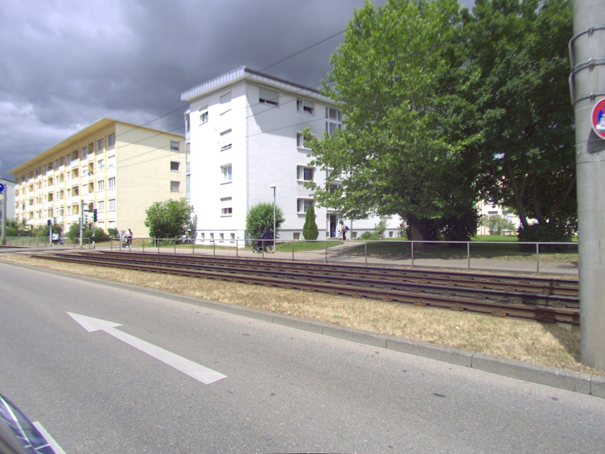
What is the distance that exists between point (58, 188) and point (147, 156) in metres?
24.1

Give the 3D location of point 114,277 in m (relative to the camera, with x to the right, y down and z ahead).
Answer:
(-5.90, 1.55, 12.02)

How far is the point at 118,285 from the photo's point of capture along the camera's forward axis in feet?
31.9

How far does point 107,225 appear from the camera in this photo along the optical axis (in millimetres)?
48098

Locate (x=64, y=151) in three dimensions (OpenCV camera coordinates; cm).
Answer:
(-3697, -1151, 5960)

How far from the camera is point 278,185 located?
30633mm

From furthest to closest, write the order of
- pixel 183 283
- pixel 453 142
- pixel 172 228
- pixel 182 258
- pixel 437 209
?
pixel 172 228, pixel 182 258, pixel 437 209, pixel 453 142, pixel 183 283

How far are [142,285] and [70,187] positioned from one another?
56.9 meters

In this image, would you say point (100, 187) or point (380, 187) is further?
point (100, 187)

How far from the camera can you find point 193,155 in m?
34.8

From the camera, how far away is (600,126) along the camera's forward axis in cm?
1712

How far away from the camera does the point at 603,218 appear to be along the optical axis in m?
17.8

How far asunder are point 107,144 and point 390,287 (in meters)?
48.4

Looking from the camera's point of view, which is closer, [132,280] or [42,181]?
[132,280]

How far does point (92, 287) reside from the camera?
10.1 m

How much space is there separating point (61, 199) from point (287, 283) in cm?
6595

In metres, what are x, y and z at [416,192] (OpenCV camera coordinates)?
(5.19, -1.53, 17.05)

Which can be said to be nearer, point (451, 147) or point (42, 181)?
point (451, 147)

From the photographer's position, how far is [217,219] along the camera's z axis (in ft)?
102

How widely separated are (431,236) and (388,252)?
3377 millimetres

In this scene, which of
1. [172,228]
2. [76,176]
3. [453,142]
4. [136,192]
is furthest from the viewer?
[76,176]

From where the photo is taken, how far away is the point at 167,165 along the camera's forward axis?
168 ft

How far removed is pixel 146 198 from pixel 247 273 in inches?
1572
